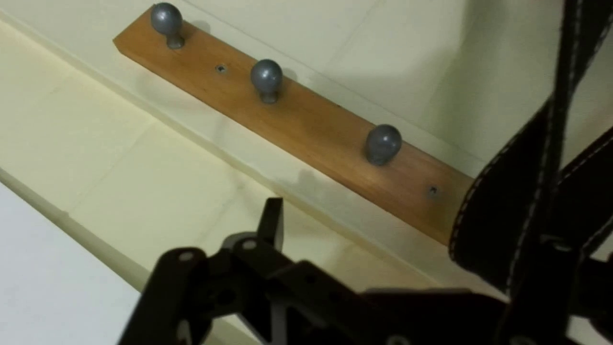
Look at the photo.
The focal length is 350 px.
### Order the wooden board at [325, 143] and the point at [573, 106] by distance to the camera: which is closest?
The wooden board at [325, 143]

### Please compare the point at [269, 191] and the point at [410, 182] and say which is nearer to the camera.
The point at [410, 182]

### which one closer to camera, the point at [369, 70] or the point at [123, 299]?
The point at [123, 299]

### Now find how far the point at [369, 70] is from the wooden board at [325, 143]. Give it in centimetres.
10.5 cm

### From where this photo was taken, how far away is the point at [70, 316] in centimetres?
20.7 cm

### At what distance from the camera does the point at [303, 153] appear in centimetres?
22.7 cm

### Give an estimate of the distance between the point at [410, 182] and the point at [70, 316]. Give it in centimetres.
21.8 cm

